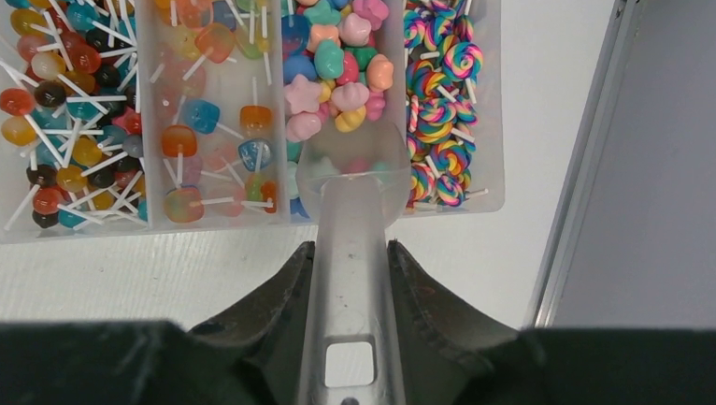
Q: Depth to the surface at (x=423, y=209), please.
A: Around 27.3 centimetres.
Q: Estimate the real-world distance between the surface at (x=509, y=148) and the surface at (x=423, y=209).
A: Straight line: 11.6 centimetres.
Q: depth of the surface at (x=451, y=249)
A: Maybe 32.7 centimetres.
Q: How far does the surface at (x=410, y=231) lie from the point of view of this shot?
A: The surface at (x=410, y=231) sits about 31.7 centimetres away.
